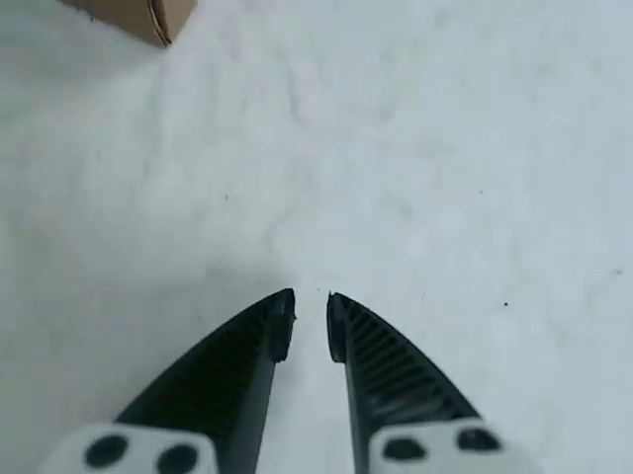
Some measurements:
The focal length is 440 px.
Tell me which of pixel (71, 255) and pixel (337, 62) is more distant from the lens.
Pixel (337, 62).
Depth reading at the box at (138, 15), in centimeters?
16.0 centimetres.
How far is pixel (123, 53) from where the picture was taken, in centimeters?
17.0 centimetres.
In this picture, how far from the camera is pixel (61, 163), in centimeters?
16.0 centimetres.
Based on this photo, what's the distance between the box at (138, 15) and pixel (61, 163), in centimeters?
6.0 centimetres.
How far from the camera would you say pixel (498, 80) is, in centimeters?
19.6 centimetres.
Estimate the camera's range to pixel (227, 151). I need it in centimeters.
17.2 centimetres.
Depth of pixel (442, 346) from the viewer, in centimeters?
17.7 centimetres.
